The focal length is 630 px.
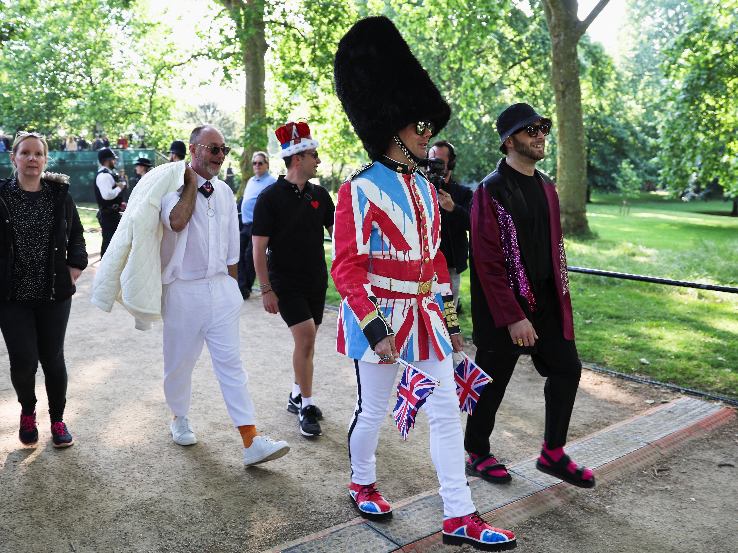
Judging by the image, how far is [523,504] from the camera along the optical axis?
11.8ft

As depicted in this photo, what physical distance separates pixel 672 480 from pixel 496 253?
1863 mm

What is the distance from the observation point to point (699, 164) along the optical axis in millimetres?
24844

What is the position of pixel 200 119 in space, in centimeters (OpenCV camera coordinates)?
(-2072, -1941, 7767)

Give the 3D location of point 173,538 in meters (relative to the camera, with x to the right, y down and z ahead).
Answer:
(-0.99, 1.33, 3.18)

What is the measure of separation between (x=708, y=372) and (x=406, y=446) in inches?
136

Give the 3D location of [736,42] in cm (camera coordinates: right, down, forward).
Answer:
(1027, -655, 1782)

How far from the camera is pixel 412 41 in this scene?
2753 cm

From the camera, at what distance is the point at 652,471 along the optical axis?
411 centimetres

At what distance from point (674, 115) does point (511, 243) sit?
63.6ft

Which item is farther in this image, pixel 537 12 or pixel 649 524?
pixel 537 12

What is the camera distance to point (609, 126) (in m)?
40.3

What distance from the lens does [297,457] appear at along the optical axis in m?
4.24

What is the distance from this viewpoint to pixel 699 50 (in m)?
18.5

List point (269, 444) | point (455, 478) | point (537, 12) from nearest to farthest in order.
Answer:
1. point (455, 478)
2. point (269, 444)
3. point (537, 12)

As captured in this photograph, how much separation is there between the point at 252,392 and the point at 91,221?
1756cm

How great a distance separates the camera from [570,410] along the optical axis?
3833mm

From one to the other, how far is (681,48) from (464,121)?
6806mm

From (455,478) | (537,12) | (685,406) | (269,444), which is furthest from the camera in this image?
(537,12)

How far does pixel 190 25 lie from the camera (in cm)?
2128

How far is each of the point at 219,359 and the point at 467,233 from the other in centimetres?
415

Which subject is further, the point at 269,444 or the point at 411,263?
the point at 269,444
